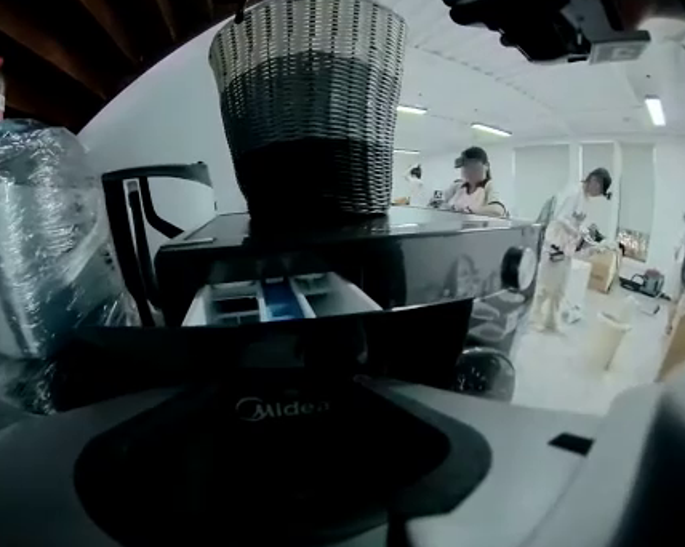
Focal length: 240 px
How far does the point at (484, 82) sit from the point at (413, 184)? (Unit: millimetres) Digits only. 2808
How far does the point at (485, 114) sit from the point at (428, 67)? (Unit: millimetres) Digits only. 2162
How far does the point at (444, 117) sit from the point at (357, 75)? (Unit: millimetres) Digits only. 5040
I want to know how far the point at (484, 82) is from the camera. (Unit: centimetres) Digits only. 278
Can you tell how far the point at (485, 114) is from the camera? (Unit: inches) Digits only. 154
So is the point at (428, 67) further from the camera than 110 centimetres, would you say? Yep.
